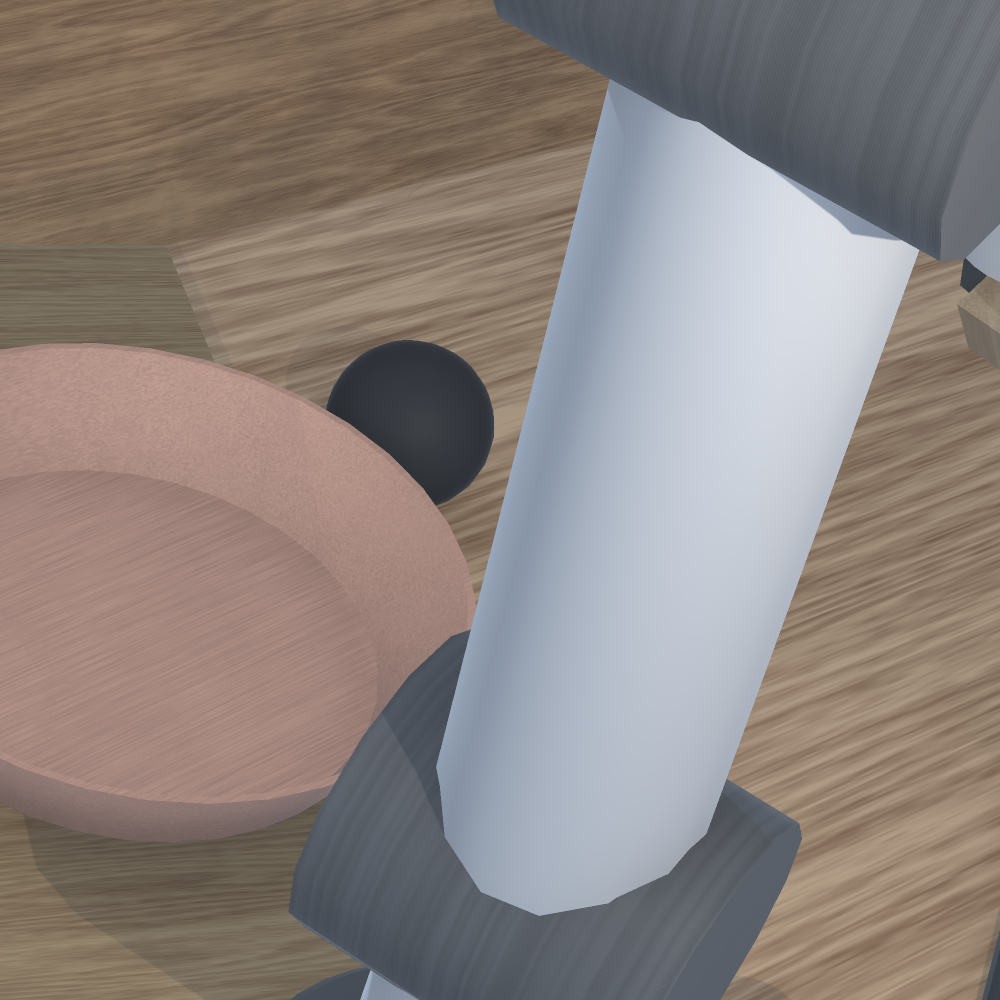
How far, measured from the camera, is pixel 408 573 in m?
1.187

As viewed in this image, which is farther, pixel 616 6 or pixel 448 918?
pixel 448 918

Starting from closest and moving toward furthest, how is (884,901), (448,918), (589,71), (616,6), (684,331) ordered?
(616,6), (684,331), (448,918), (884,901), (589,71)

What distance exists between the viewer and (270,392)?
1.221m

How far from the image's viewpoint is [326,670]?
1.169m

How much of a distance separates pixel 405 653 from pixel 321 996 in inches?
7.51

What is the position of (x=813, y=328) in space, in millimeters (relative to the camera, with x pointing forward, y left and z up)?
(699, -69, 38)

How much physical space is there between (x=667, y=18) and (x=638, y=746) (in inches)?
9.17

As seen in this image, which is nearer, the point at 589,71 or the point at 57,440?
the point at 57,440

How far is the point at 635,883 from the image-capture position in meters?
0.857

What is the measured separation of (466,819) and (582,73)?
126.5 cm

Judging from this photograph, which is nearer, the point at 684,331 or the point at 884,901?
the point at 684,331

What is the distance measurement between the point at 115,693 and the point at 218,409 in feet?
0.463

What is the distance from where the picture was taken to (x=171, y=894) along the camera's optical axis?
107.2cm

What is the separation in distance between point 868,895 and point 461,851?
0.331 metres

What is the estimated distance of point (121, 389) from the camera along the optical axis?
3.994 feet

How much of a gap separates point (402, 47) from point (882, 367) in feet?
1.968

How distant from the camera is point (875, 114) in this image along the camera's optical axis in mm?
621

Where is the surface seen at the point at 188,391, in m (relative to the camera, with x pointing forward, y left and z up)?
(1.222, 0.120, 0.042)

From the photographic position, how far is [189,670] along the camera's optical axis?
1.150m

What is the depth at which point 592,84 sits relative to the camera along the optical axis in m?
2.082

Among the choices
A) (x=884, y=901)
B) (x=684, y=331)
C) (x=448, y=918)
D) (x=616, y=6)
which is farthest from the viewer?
(x=884, y=901)

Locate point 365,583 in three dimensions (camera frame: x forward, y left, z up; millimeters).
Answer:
(1200, 51, -32)
